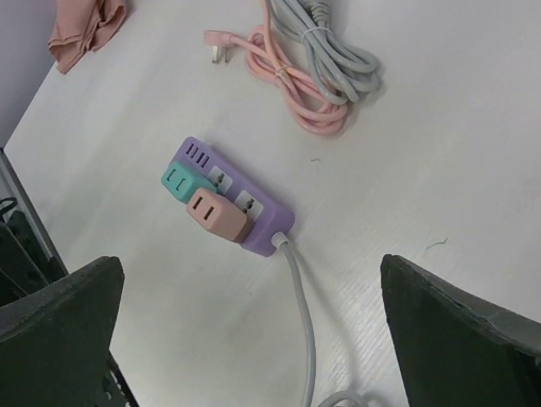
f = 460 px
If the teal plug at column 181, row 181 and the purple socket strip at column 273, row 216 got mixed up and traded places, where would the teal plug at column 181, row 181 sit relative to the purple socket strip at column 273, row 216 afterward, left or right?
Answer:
Right
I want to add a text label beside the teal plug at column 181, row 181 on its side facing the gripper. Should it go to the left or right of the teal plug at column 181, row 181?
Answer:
Right
